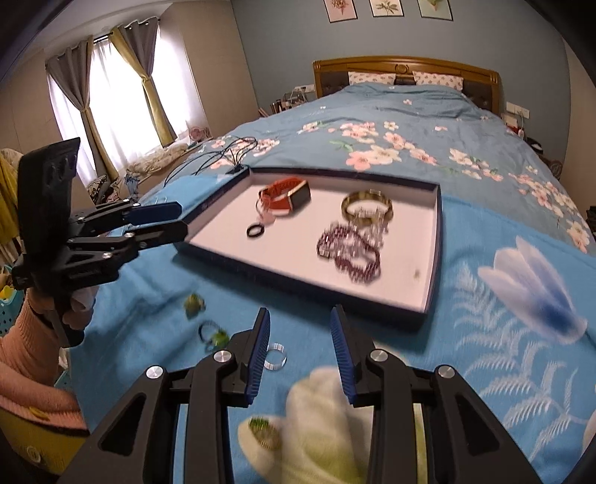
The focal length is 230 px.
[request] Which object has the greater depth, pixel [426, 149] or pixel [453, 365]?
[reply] pixel [426, 149]
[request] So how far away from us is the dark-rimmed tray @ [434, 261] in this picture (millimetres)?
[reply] approx. 168 mm
